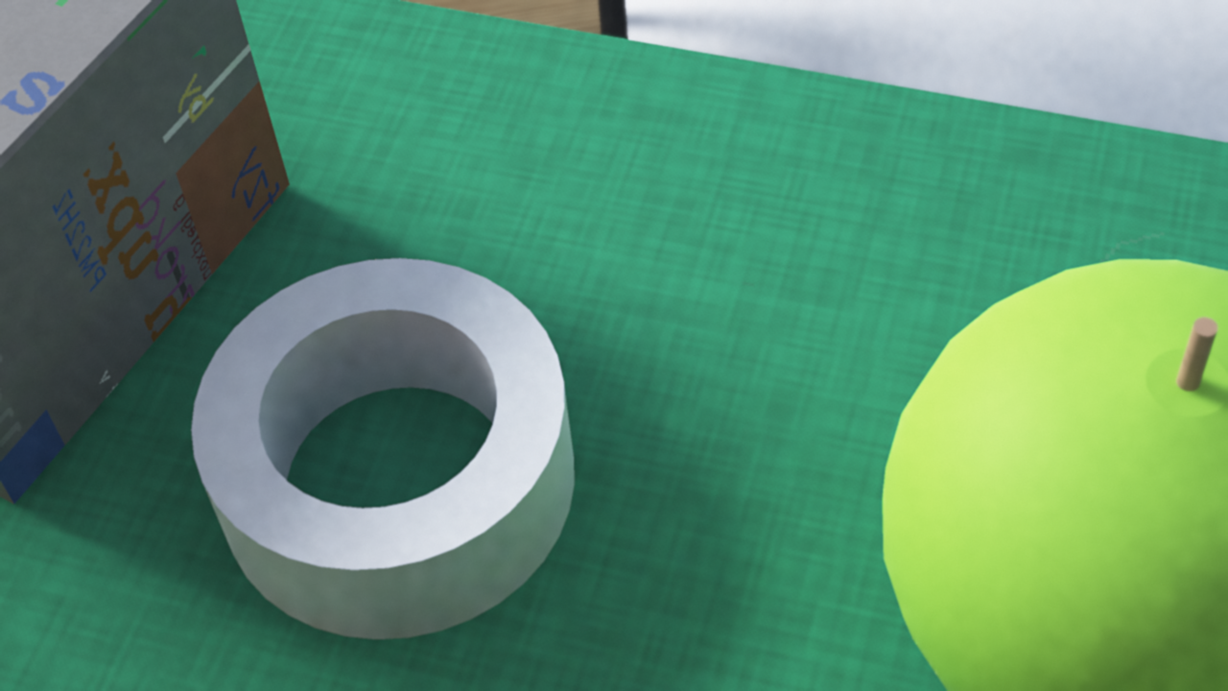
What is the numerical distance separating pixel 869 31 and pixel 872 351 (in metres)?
1.154

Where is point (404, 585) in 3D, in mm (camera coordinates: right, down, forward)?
(-27, 31, 253)

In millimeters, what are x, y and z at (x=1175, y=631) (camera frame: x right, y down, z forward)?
(59, 30, 206)

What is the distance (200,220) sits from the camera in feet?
0.959

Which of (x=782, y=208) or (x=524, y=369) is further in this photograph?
(x=782, y=208)

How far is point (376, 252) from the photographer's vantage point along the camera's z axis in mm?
303

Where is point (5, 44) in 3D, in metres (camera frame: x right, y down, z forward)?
(-0.080, -0.040, 0.259)

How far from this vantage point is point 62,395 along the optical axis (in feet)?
0.914

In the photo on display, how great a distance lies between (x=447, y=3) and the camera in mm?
1125

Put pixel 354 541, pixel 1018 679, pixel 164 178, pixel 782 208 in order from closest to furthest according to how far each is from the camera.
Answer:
pixel 1018 679, pixel 354 541, pixel 164 178, pixel 782 208

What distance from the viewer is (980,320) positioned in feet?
0.771

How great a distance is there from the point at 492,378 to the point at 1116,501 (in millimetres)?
93

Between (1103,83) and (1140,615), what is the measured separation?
1213 millimetres

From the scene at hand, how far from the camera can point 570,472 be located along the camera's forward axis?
272mm

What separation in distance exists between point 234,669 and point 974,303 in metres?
0.118

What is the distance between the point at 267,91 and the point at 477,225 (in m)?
0.047

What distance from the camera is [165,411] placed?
28.7 cm

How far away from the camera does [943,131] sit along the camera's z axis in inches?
12.23

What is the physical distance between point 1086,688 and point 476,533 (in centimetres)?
8.0

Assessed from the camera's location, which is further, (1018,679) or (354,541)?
(354,541)

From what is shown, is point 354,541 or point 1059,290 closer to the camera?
point 1059,290

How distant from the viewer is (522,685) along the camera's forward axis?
25.9cm

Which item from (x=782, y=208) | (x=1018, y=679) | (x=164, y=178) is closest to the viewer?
(x=1018, y=679)
